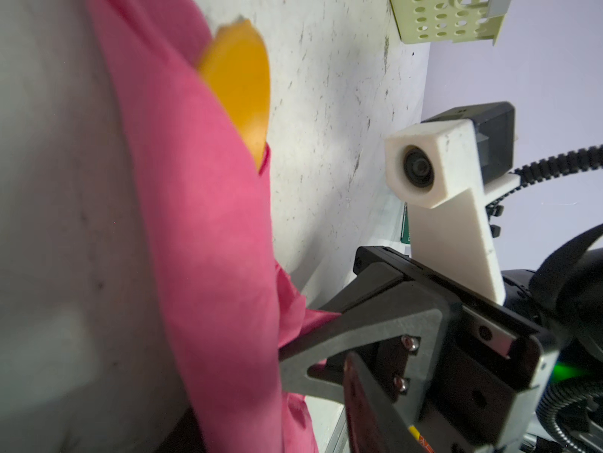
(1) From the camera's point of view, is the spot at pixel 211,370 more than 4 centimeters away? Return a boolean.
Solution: true
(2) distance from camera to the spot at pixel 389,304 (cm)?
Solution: around 12.0 centimeters
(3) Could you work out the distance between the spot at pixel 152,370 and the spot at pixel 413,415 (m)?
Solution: around 0.125 meters
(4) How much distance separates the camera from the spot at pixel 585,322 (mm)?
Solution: around 136 millimeters
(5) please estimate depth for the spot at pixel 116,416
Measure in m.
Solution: around 0.061 meters
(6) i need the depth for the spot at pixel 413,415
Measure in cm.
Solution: around 13.0 centimeters
